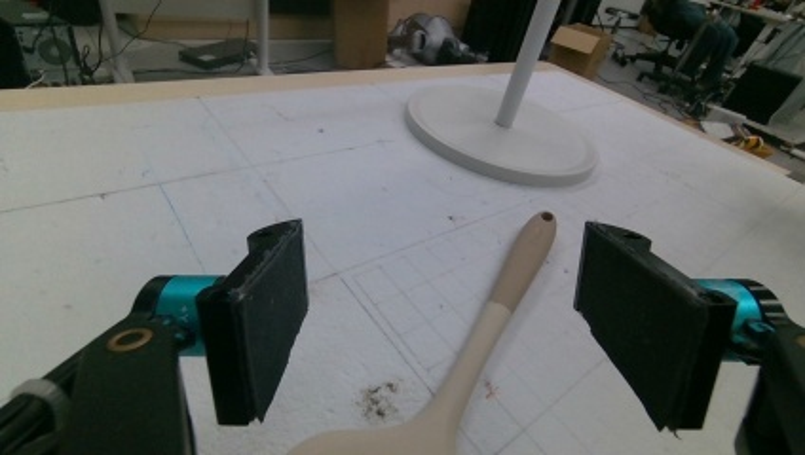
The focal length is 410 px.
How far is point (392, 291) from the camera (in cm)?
24.0
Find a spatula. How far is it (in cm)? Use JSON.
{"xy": [424, 436], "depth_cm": 17.7}
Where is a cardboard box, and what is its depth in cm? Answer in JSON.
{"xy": [580, 42], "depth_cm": 277.1}
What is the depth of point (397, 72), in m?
0.57
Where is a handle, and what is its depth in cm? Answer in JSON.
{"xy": [538, 232], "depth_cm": 28.5}
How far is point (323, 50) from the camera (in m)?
2.55
